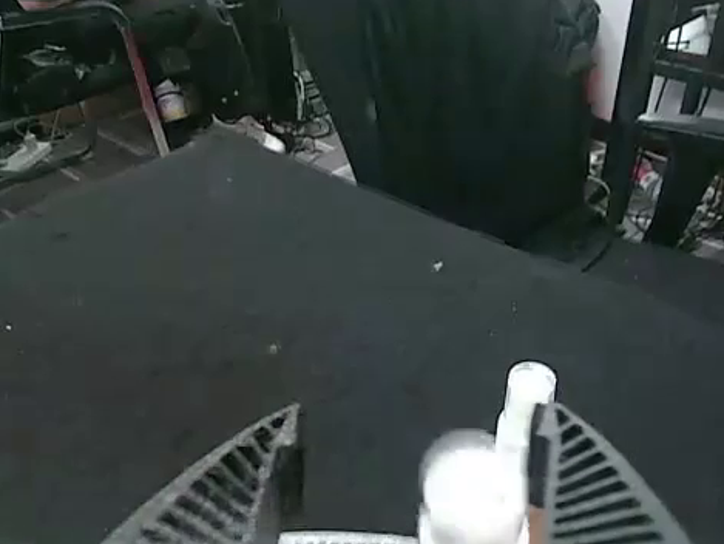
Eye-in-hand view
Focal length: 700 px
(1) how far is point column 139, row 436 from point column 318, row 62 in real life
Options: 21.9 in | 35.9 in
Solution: 21.9 in
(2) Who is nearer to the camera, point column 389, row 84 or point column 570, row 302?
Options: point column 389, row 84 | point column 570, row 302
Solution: point column 570, row 302
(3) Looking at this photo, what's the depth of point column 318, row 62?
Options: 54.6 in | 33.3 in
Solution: 33.3 in
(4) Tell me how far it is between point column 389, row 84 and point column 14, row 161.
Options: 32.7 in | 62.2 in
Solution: 62.2 in
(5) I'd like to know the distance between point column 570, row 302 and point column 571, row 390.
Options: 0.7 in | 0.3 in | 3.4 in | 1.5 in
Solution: 3.4 in
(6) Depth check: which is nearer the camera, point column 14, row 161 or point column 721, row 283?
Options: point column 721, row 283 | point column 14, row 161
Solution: point column 721, row 283
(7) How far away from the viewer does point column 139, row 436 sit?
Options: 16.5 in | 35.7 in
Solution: 16.5 in
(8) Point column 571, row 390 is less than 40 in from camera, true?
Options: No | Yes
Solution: Yes
